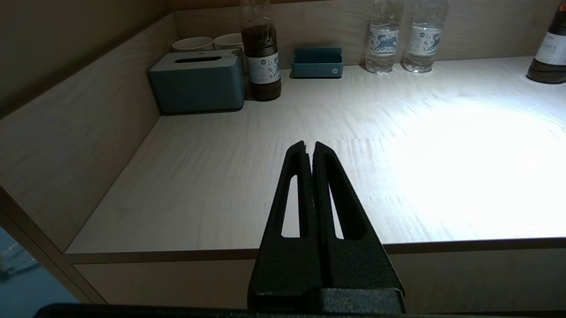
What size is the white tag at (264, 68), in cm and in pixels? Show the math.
True size ≈ 5.8 cm
Opposite edges: (249, 70), (279, 67)
Size in pixels = √((279 − 249)² + (70 − 67)²) = 30 px
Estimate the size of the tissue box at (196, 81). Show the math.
True size ≈ 16.6 cm
Opposite edges: (151, 84), (243, 79)
Size in pixels = √((243 − 151)² + (84 − 79)²) = 92 px
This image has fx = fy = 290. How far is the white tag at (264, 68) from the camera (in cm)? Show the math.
Depth = focal length × true size / size in pixels = 290 × 5.8 / 30 = 56.1 cm
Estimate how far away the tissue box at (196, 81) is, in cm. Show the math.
Depth = focal length × true size / size in pixels = 290 × 16.6 / 92 = 52.3 cm
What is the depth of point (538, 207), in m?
0.334
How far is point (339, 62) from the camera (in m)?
0.661
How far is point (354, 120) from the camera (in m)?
0.506
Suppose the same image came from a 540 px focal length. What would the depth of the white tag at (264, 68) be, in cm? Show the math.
Depth = focal length × true size / size in pixels = 540 × 5.8 / 30 = 104.4 cm
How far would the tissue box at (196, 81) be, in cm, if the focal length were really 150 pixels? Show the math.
Depth = focal length × true size / size in pixels = 150 × 16.6 / 92 = 27.1 cm
